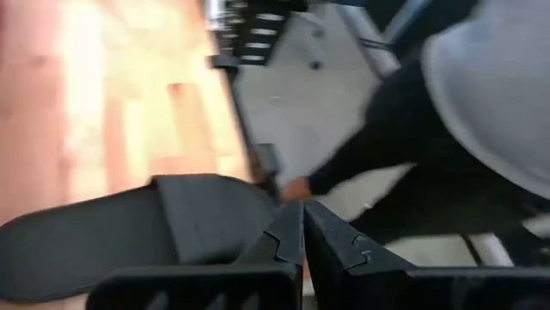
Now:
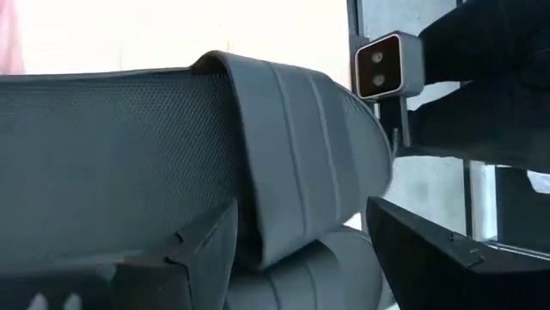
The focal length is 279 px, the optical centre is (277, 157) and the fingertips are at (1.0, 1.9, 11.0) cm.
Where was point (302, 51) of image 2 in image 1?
[210, 163]
